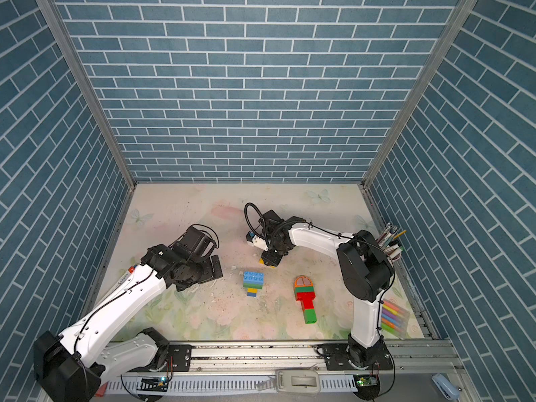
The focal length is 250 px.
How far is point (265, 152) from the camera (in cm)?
113.3
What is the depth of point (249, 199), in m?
1.181
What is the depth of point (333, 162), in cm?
118.3
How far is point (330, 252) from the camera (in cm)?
58.2
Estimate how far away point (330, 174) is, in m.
1.240
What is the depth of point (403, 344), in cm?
78.9
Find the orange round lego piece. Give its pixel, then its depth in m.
(300, 281), 0.886 m
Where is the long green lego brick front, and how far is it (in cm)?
(297, 290), 89.4 cm
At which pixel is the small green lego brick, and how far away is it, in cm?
(310, 315), 82.1 cm
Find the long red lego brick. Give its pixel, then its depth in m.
(301, 295), 0.860 m
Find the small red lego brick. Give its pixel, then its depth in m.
(309, 303), 0.845 m
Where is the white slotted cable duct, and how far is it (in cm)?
(249, 383), 71.7 cm
